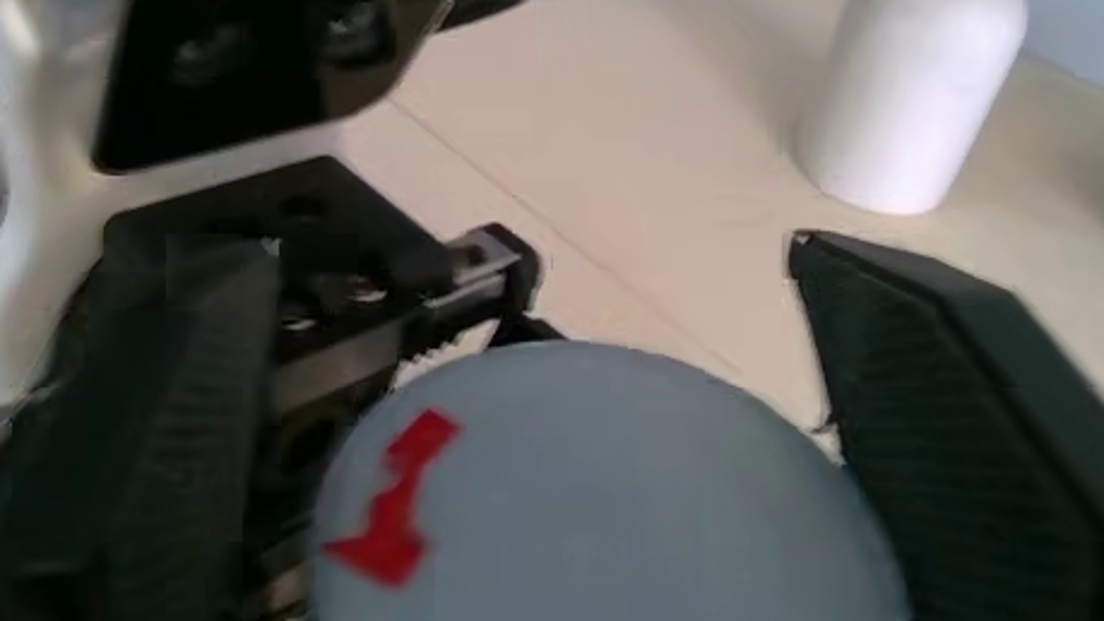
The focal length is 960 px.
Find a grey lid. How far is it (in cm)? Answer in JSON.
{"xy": [657, 586], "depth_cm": 7.5}
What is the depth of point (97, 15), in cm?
9.5
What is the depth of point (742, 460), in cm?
8.5
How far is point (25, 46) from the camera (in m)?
0.104
